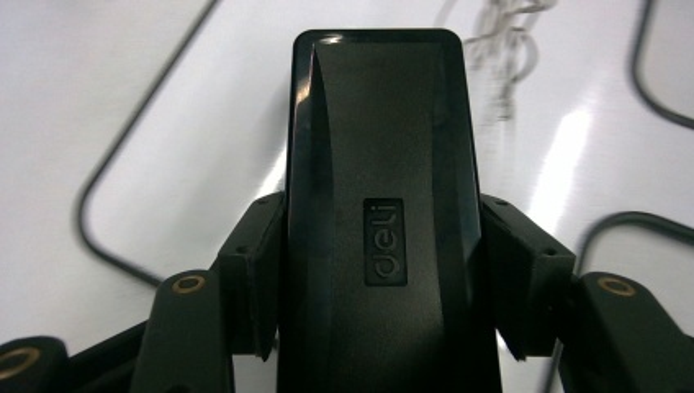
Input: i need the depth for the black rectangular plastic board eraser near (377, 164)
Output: Close to 0.082 meters.
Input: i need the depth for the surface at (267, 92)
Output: Close to 0.134 meters.
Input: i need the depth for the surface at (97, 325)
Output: Close to 0.116 meters.
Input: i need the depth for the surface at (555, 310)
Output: Close to 0.064 meters.
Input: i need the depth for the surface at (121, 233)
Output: Close to 0.122 meters.
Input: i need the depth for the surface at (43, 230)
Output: Close to 0.126 meters.
